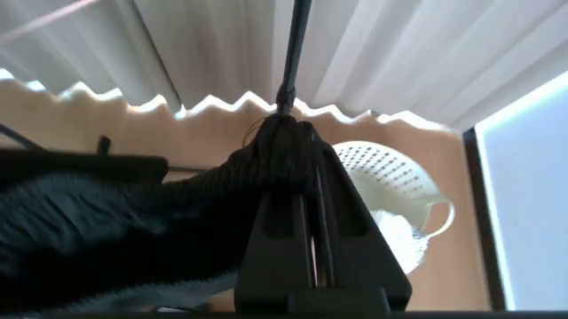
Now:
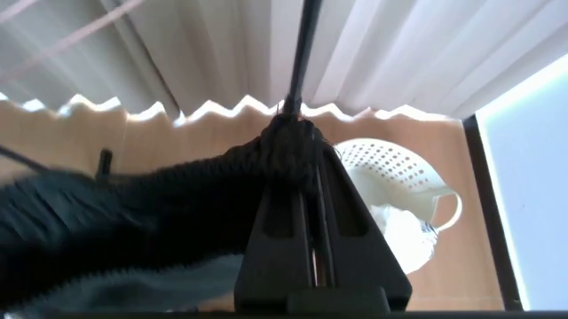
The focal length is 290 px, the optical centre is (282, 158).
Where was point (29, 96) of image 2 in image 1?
[30, 76]
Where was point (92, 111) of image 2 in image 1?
[94, 99]
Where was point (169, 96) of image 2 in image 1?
[172, 89]
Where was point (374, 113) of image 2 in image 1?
[374, 117]
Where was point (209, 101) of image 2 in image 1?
[210, 95]
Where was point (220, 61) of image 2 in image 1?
[223, 55]
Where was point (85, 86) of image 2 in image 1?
[87, 75]
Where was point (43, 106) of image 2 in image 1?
[44, 88]
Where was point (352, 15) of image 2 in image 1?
[356, 17]
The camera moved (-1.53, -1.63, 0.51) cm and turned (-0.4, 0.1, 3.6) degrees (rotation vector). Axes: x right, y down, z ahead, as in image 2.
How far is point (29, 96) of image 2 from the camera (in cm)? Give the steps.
Match in image 1: (30, 76)
Lens distortion: small
With the camera's turn undone = (30, 76) rotated by (0.4, -0.1, -3.6) degrees = (24, 90)
Parallax in y = 90 - 96 = -6 px, too small to triangulate
Depth ≈ 122.0 cm
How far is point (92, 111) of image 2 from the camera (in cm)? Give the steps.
Match in image 1: (94, 99)
Lens distortion: small
With the camera's turn undone = (94, 99) rotated by (0.4, -0.1, -3.6) degrees = (90, 109)
Parallax in x = 90 - 92 = -2 px, too small to triangulate
Depth ≈ 136.6 cm
